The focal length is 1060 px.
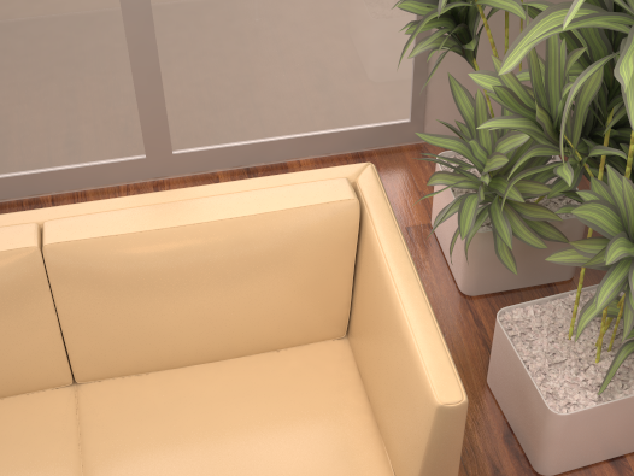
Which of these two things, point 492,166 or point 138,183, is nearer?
point 492,166

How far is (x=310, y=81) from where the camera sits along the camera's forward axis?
155 inches

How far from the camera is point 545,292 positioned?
3648mm

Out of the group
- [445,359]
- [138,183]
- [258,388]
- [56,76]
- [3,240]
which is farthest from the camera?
[138,183]

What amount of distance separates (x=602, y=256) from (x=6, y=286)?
1435 mm

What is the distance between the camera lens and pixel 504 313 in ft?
10.5

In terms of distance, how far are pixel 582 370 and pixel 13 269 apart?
62.6 inches

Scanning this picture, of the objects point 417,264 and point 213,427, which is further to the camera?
point 417,264

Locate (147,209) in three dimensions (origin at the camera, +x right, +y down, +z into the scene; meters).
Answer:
(-0.43, -0.07, 2.75)

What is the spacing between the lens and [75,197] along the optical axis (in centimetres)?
404

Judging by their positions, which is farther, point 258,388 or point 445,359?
point 258,388

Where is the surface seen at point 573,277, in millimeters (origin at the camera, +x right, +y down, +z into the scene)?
(901, 140, 3698)

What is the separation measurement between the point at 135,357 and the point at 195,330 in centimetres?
18

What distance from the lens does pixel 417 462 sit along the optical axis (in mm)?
2482

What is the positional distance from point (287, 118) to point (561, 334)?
1.43 meters

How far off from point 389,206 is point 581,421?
82 centimetres

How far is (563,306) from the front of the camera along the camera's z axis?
320cm

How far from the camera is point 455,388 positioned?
7.67ft

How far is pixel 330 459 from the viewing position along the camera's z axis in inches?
105

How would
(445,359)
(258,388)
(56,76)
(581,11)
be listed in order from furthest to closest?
(56,76) → (258,388) → (445,359) → (581,11)

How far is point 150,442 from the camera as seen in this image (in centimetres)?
271

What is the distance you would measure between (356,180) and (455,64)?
1.33 metres

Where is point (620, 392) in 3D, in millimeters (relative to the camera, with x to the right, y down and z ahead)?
(860, 438, 2960)
